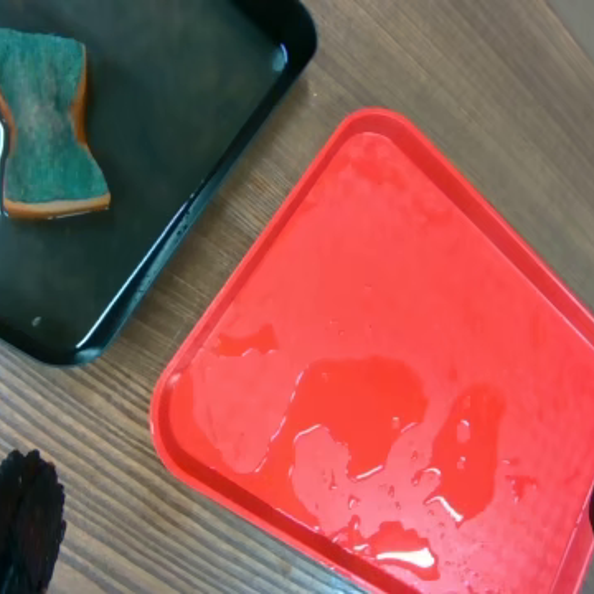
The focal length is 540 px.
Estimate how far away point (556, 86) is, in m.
0.512
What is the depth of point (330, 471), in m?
0.375
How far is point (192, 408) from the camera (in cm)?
33.4
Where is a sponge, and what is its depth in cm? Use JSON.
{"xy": [33, 65], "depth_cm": 27.5}
